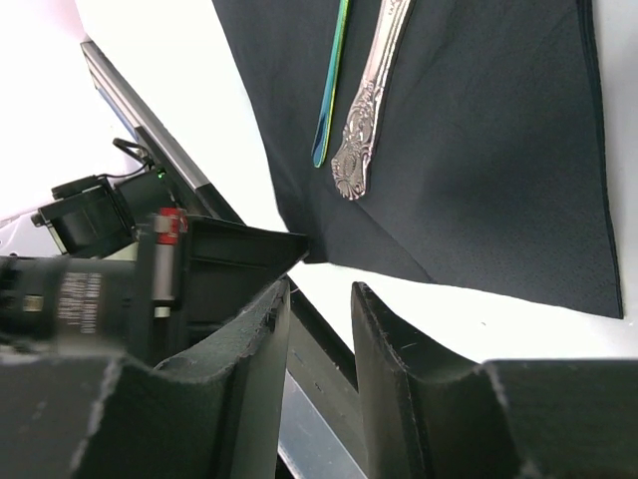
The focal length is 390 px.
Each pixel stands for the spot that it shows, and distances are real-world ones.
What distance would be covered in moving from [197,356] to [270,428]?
0.111ft

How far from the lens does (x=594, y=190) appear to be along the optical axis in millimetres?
115

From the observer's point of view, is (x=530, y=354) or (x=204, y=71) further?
(x=204, y=71)

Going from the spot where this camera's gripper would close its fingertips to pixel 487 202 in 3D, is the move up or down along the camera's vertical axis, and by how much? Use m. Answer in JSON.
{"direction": "up", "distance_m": 0.032}

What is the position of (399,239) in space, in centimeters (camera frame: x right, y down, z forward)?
(3.8, -0.1, 19.7)

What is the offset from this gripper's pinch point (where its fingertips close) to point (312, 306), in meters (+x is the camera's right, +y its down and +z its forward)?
(-0.008, 0.039, 0.187)

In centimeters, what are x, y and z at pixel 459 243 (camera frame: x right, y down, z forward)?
(5.8, 0.1, 16.6)

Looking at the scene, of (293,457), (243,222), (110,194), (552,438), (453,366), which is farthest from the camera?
(293,457)

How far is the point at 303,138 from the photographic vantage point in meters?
0.225

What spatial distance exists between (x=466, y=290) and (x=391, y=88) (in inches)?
3.74

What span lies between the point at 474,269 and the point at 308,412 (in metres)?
0.361

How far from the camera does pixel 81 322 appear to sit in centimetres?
18.0

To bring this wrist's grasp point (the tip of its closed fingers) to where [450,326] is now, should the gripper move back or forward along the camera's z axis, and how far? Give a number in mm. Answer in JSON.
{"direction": "forward", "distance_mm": 48}

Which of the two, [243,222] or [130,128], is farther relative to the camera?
[130,128]

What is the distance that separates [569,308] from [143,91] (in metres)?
0.471

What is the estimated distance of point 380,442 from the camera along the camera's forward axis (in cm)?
7.6

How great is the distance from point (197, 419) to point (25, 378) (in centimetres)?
2.4

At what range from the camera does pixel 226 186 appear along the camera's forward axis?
366mm

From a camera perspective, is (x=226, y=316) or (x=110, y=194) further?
(x=110, y=194)

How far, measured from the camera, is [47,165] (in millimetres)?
689

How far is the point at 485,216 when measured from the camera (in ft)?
0.490

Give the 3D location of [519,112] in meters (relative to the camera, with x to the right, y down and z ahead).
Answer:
(0.062, -0.041, 0.122)

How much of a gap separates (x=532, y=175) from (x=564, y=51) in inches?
1.48

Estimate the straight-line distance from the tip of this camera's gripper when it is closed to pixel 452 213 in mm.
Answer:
63

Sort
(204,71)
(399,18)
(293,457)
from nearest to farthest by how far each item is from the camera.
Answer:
(399,18) < (204,71) < (293,457)

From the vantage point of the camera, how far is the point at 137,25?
0.368 metres

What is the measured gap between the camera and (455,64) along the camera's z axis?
13.2 centimetres
